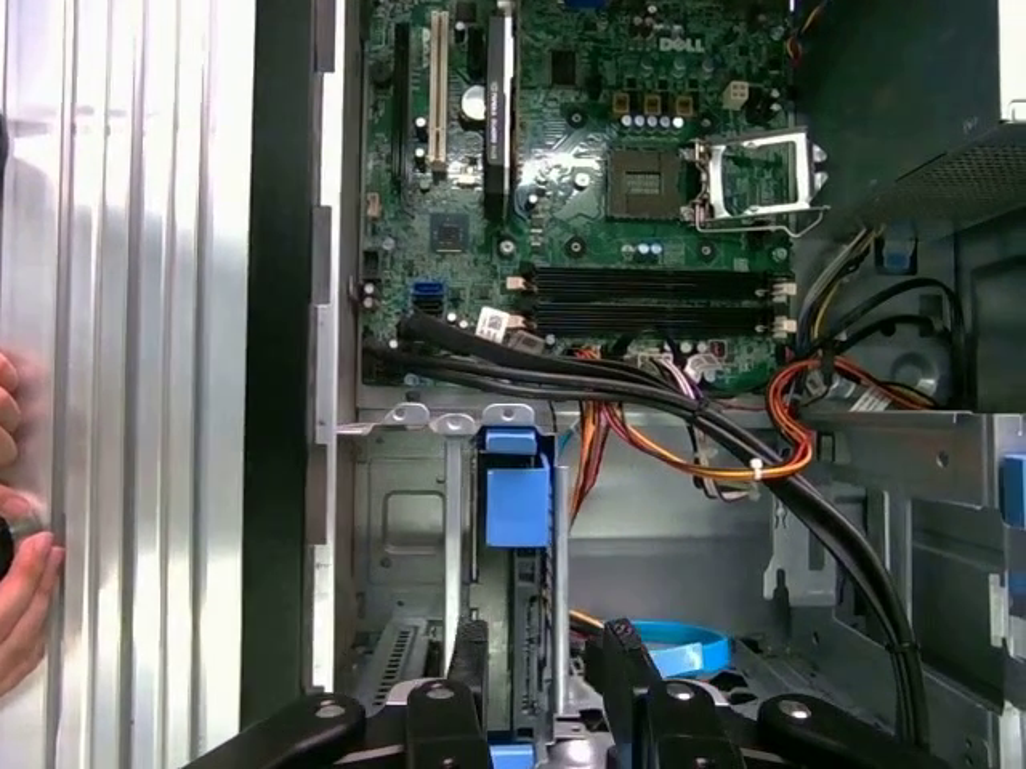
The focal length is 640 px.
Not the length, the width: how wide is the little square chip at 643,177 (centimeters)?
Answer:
roughly 4.1 centimeters
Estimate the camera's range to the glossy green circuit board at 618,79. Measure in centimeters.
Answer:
roughly 36.3 centimeters
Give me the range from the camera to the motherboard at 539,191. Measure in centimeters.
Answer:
roughly 35.7 centimeters
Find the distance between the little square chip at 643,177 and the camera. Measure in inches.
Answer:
roughly 14.2 inches
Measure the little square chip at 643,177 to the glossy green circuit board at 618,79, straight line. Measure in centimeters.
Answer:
roughly 6.0 centimeters
